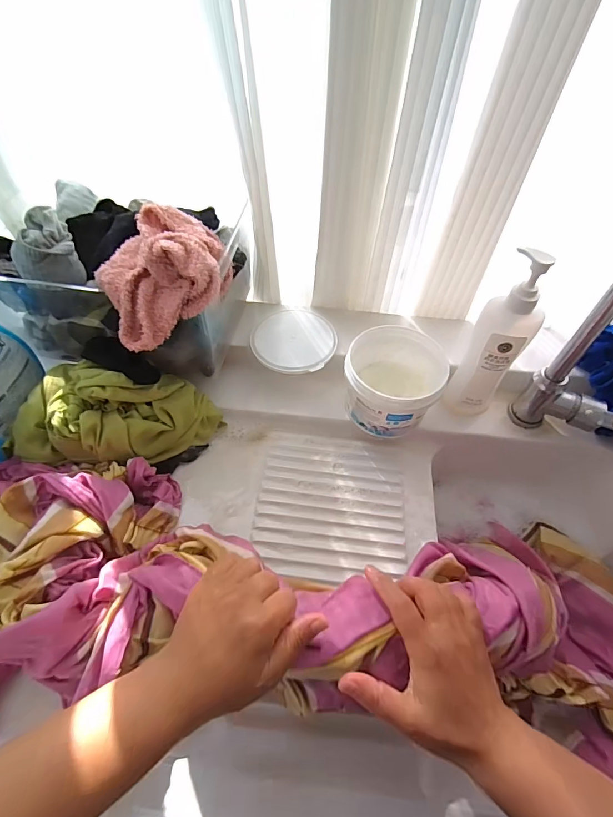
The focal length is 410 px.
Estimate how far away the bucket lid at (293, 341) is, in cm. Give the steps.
Edges: (249, 342), (338, 342)
Actual span ~ 13.2 cm
Span in the image = 338 - 249 = 89 px
Distance from the camera = focal length * actual span / span in the image = 410 * 13.2 / 89 = 60.8 cm
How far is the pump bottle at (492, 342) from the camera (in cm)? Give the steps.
Edges: (549, 254), (457, 413)
Actual span ~ 22.7 cm
Span in the image = sqrt((549 - 457)**2 + (413 - 254)**2) = 184 px
Distance from the camera = focal length * actual span / span in the image = 410 * 22.7 / 184 = 50.6 cm
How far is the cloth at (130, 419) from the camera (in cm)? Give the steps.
Edges: (14, 421), (224, 422)
Actual span ~ 26.6 cm
Span in the image = sqrt((224 - 14)**2 + (422 - 421)**2) = 210 px
Distance from the camera = focal length * actual span / span in the image = 410 * 26.6 / 210 = 51.9 cm
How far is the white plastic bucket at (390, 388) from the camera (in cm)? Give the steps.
Edges: (391, 325), (391, 437)
Actual span ~ 15.4 cm
Span in the image = 437 - 325 = 112 px
Distance from the camera = focal length * actual span / span in the image = 410 * 15.4 / 112 = 56.4 cm
